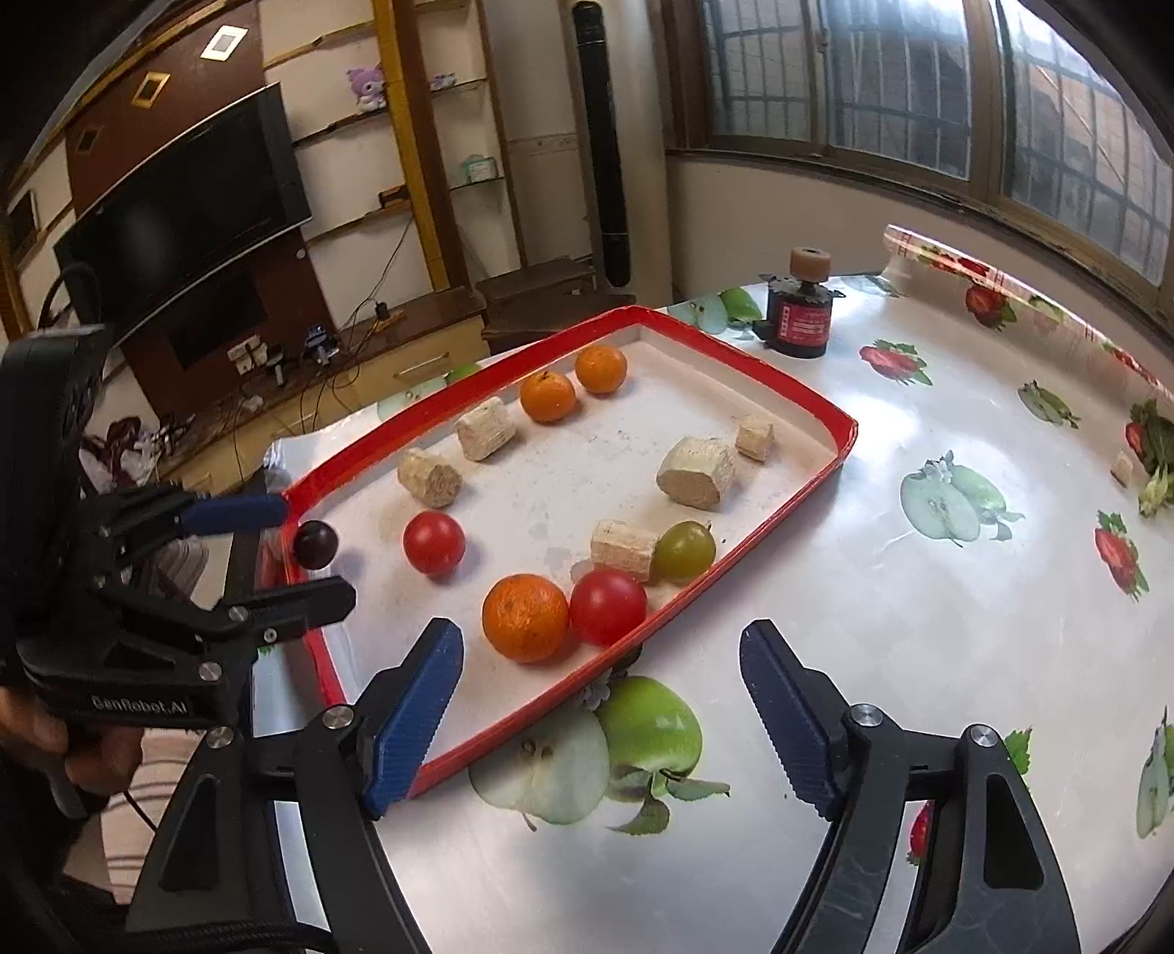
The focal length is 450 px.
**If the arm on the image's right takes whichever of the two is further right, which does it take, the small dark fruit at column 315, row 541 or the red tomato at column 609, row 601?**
the red tomato

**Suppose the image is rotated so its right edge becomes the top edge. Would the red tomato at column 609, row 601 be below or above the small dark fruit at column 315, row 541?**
above

